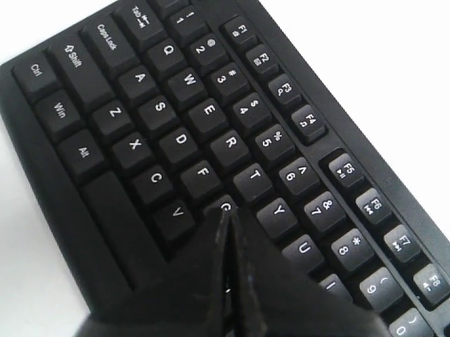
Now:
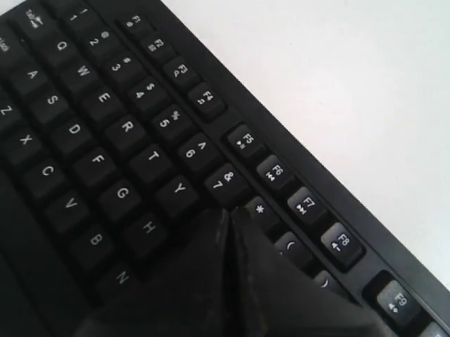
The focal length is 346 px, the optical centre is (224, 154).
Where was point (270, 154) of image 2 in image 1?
[370, 187]
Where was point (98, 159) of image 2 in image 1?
[203, 171]
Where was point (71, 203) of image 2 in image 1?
[177, 212]
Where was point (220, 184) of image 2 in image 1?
[318, 211]
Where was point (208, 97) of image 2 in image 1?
[310, 121]
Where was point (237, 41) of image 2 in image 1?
[332, 55]
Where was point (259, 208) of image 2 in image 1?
[355, 240]
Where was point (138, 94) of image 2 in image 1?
[242, 110]
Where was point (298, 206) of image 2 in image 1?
[394, 243]
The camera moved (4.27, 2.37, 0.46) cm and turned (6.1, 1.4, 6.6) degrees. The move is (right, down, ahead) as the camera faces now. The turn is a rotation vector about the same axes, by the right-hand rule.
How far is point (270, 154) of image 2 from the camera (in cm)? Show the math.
In image 1: (370, 187)
Lens distortion: small
Without the rotation = (370, 187) rotated by (-6.1, -1.4, -6.6) degrees = (367, 207)
Shift in x = 367 - 270 = 97 px
Pixels from centre = 367 - 224 = 143 px
Depth = (focal length · move right - pixels from centre · move ahead) / shift = (346 · 4.27 - 143 · 0.46) / 97 = (1477.42 - 65.78) / 97 = 1411.64 / 97 = 14.6 cm
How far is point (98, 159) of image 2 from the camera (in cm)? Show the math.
In image 1: (203, 171)
Lens distortion: small
Without the rotation = (203, 171) rotated by (-6.1, -1.4, -6.6) degrees = (198, 211)
Shift in x = 198 - 98 = 100 px
Pixels from centre = 198 - 224 = -26 px
Depth = (focal length · move right - pixels from centre · move ahead) / shift = (346 · 4.27 - (-26) · 0.46) / 100 = (1477.42 - (-11.96)) / 100 = 1489.38 / 100 = 14.9 cm
